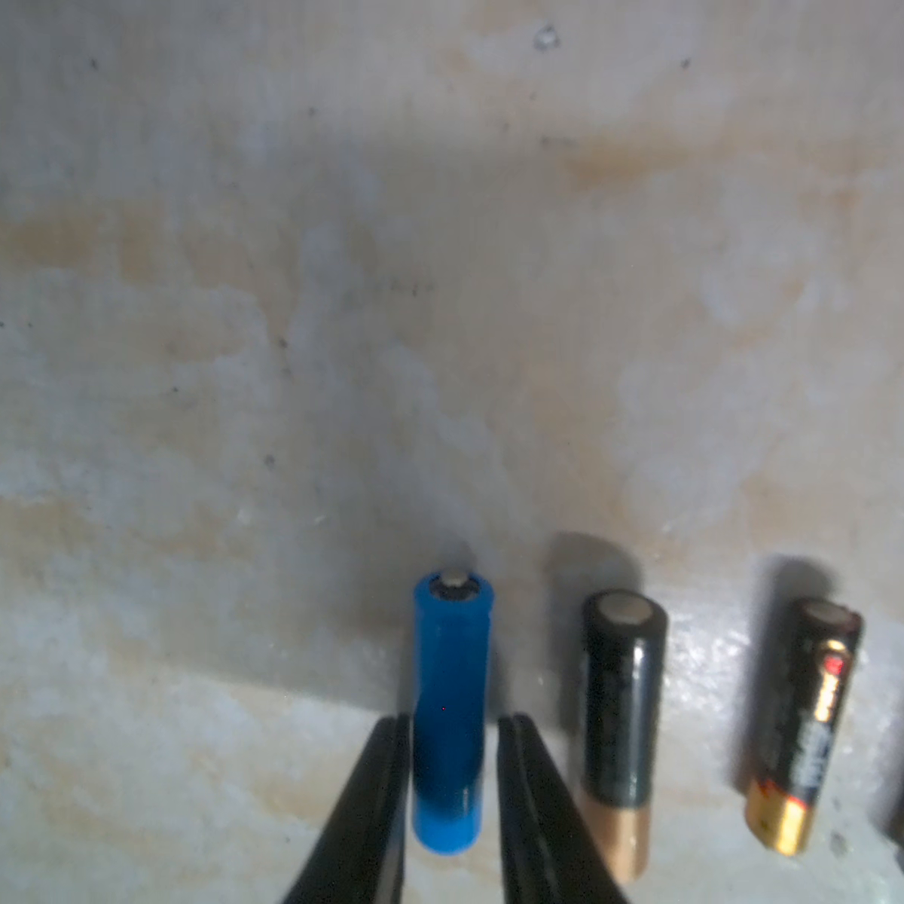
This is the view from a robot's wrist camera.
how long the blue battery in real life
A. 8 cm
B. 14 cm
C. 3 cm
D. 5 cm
D.
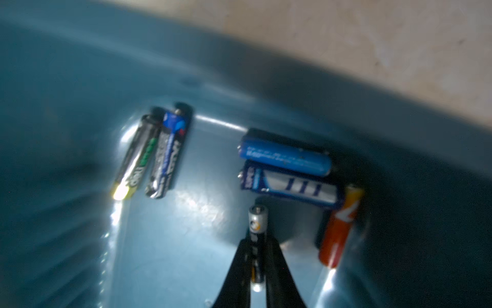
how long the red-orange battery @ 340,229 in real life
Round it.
4 cm
